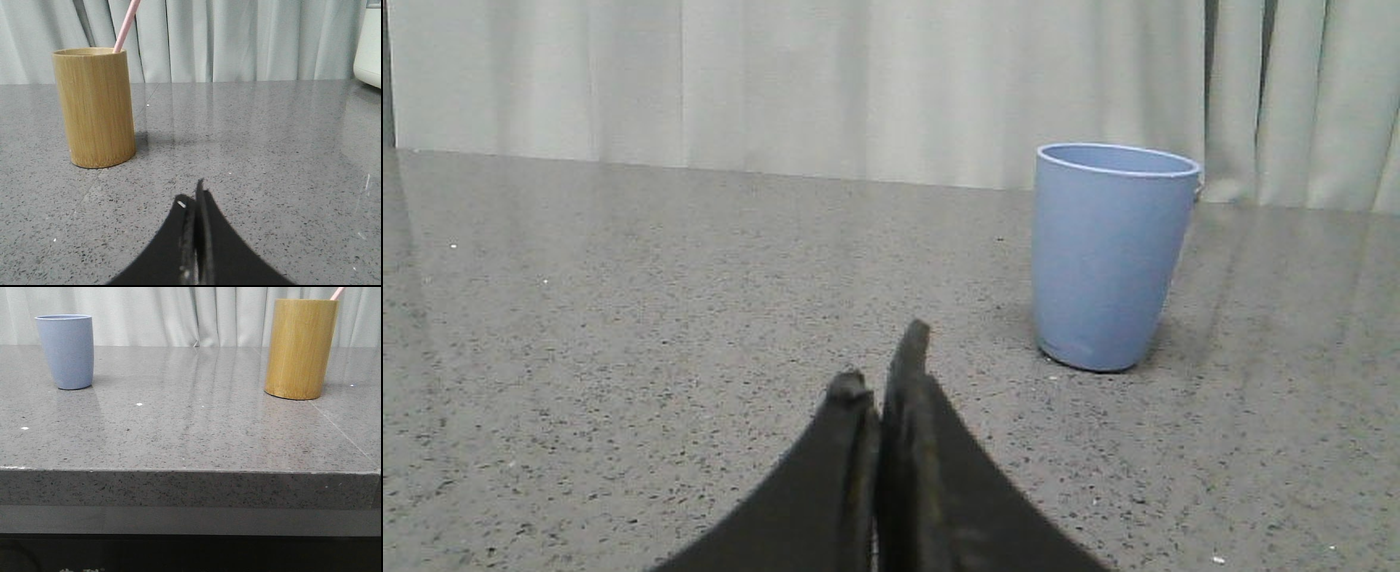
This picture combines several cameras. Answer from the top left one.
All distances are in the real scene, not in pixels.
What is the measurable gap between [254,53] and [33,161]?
56.4 centimetres

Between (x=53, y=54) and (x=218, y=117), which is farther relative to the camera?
(x=218, y=117)

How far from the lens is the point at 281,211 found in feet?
0.861

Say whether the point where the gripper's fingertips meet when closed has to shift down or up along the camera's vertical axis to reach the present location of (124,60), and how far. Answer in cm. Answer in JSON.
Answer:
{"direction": "up", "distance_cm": 11.7}

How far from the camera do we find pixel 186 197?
110mm

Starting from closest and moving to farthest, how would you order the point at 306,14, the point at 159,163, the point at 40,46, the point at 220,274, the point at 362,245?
the point at 220,274 → the point at 362,245 → the point at 159,163 → the point at 306,14 → the point at 40,46

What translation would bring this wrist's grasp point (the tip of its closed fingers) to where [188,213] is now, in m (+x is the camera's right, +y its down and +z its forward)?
(-0.003, -0.007, -0.022)

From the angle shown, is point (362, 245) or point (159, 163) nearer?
point (362, 245)

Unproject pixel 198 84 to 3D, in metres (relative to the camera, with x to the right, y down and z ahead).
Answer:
(0.025, -0.130, 0.743)

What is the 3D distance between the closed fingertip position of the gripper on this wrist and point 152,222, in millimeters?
148

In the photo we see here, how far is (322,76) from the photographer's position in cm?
73.6

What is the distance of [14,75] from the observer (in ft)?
2.579

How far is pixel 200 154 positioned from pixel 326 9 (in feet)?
1.716

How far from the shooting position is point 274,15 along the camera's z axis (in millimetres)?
678

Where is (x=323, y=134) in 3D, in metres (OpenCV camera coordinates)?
(0.192, -0.002, 0.421)

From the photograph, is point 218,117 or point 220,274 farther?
point 218,117

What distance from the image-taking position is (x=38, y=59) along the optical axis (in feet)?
2.504

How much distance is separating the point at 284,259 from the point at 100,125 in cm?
22.6

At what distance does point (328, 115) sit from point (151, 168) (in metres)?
0.326

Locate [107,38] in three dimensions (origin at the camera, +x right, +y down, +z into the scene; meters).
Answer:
(-0.201, -0.242, 0.731)

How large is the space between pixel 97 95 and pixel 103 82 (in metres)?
0.015

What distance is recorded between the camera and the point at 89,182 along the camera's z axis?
1.046 ft

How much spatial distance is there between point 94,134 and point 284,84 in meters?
0.526

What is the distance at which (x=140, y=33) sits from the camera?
729 mm

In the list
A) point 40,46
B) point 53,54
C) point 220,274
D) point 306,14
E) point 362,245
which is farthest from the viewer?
point 40,46

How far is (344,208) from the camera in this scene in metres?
0.265

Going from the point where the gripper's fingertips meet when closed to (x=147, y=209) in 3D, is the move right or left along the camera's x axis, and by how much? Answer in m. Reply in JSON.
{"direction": "left", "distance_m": 0.041}
